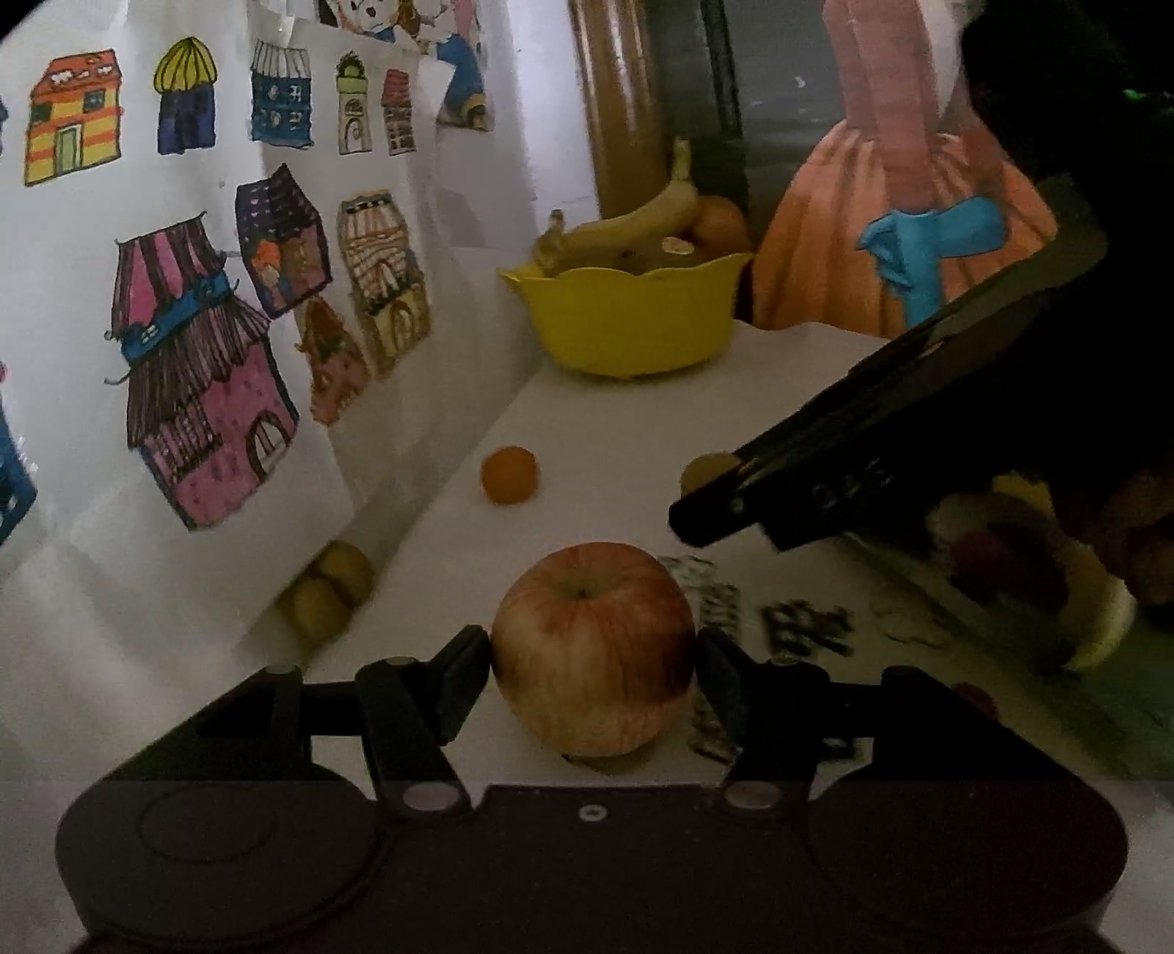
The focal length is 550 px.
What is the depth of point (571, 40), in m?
0.420
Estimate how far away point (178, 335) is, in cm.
15.0
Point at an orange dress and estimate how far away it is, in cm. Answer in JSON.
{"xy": [902, 153], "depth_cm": 56.7}
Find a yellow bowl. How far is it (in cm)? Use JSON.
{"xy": [609, 323], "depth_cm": 39.9}
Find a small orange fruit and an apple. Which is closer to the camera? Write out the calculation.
Small orange fruit: pixel (511, 468), depth ≈ 30.4 cm
Apple: pixel (593, 634), depth ≈ 13.6 cm
Comparison: 13.6 < 30.4
Closer to the camera: apple
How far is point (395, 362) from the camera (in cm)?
28.7
